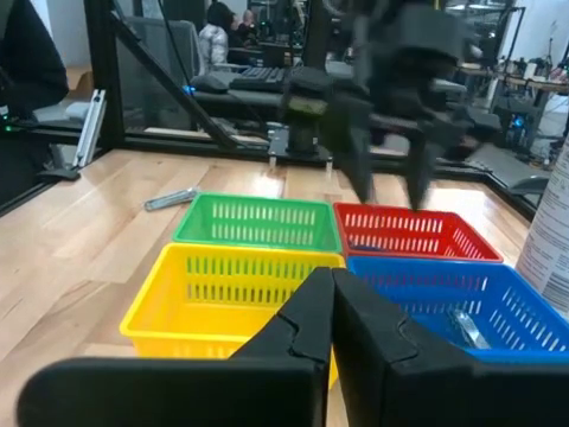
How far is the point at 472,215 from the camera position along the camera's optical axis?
0.590 metres

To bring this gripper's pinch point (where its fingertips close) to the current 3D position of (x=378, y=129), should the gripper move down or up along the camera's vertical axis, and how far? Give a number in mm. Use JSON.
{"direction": "up", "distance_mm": 90}

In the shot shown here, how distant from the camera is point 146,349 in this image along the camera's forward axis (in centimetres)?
24.0

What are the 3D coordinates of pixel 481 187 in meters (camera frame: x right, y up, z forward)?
(0.375, 0.048, 0.711)

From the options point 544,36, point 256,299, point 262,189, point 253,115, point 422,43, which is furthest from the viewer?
point 544,36

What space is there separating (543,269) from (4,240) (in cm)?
55.6

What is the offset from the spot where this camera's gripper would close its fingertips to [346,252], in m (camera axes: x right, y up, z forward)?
(0.042, -0.016, 0.242)

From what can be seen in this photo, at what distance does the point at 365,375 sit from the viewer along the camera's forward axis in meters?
0.069

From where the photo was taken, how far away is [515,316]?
1.014 ft

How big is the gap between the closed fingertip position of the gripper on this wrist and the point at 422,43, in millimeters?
227

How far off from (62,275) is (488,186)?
27.90 inches

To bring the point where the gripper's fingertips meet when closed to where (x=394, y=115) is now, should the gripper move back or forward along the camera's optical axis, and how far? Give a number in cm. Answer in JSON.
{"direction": "forward", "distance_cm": 20.6}

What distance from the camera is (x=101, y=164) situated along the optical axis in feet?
2.202

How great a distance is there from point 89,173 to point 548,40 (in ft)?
15.893

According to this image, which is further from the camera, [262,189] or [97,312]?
[262,189]

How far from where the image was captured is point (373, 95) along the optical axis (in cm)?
31.1

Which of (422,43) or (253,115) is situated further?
(253,115)

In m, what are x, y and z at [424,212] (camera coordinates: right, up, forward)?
(0.165, 0.001, 0.442)

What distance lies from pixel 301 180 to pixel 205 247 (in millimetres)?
359

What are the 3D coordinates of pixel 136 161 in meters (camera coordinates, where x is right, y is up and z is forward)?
(-0.263, 0.092, 0.698)

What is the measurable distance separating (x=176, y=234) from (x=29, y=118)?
655 millimetres

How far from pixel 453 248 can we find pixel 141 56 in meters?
0.591

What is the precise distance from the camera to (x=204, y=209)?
432 mm

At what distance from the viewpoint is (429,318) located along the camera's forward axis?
1.144 feet

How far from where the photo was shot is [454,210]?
60.5 centimetres

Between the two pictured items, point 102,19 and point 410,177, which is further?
point 102,19

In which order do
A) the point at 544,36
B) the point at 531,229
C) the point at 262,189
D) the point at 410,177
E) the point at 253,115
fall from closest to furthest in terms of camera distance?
the point at 410,177 < the point at 531,229 < the point at 262,189 < the point at 253,115 < the point at 544,36
